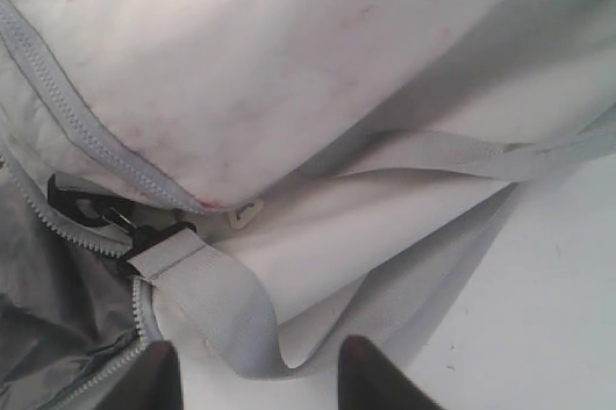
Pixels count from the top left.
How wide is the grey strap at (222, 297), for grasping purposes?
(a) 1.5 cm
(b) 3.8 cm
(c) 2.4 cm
(b) 3.8 cm
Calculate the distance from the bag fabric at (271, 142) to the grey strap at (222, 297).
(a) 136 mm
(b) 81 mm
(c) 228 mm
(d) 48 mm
(b) 81 mm
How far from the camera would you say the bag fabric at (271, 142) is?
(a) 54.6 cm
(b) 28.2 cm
(b) 28.2 cm
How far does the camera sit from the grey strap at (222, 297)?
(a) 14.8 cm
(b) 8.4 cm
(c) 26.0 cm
(c) 26.0 cm
